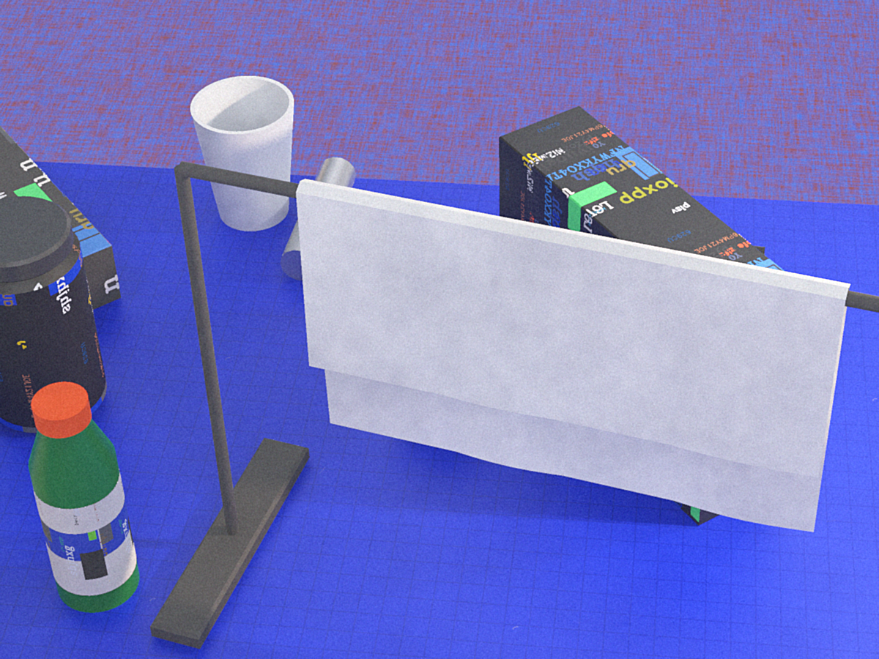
Q1. Give me the depth of the bottle near (80,502).
A1. 40.0 inches

Q2. Which one is more in the foreground, the surface at (209,560) or the cup near (246,148)?
A2. the surface at (209,560)

Q3. Say the depth of the surface at (357,399).
A3. 39.8 inches

Q4. Give me the depth of the surface at (757,612).
A4. 41.8 inches

